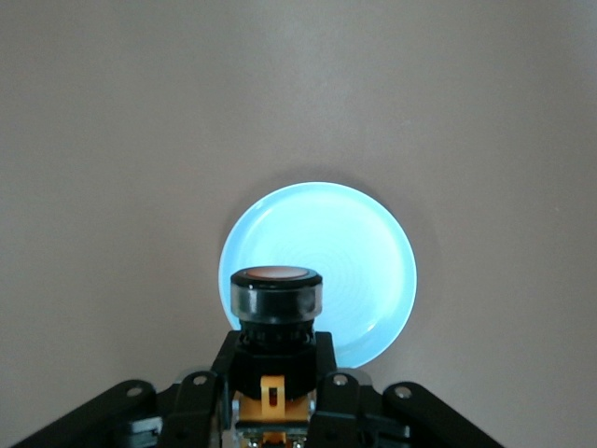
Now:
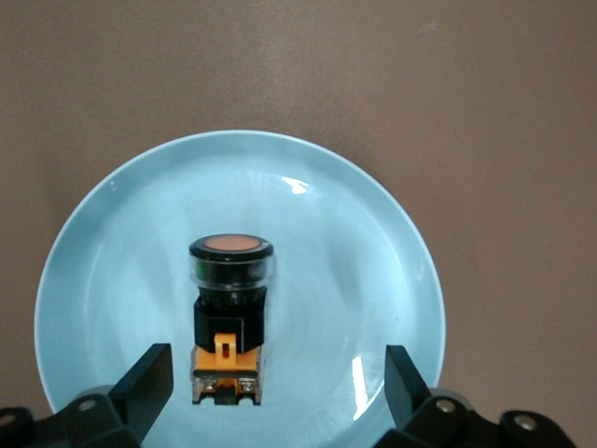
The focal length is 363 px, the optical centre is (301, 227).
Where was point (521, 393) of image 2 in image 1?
[464, 313]
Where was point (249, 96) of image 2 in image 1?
[315, 162]
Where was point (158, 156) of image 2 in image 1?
[274, 195]
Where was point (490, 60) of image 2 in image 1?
[439, 137]
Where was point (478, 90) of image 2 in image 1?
[433, 152]
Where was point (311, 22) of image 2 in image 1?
[345, 123]
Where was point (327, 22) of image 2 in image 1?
[353, 123]
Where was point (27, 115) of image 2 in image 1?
[207, 176]
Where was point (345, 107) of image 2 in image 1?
[364, 165]
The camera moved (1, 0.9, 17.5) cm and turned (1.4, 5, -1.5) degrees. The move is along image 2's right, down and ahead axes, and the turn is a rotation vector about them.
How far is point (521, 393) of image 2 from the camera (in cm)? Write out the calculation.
In image 1: (464, 313)
Lens distortion: small
Without the rotation = (464, 313) rotated by (-1.4, -5, 1.5) degrees = (426, 323)
Parallax in x = 426 − 521 = -95 px
Pixels from centre = 426 − 301 = 125 px
Depth = (focal length × move right − pixels from centre × move ahead) ÷ parallax = (363 × 1 − 125 × 17.5) ÷ (-95) = (363 − 2187.5) ÷ (-95) = -1824.5 ÷ (-95) = 19.2 cm
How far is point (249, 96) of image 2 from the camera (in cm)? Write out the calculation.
In image 1: (315, 162)
Lens distortion: small
Without the rotation = (315, 162) rotated by (-1.4, -5, 1.5) degrees = (285, 171)
Parallax in y = 171 − 96 = 75 px
Pixels from centre = 171 − 227 = -56 px
Depth = (focal length × move down − pixels from centre × move ahead) ÷ parallax = (363 × 0.9 − (-56) × 17.5) ÷ 75 = (326.7 − (-980)) ÷ 75 = 1306.7 ÷ 75 = 17.4 cm
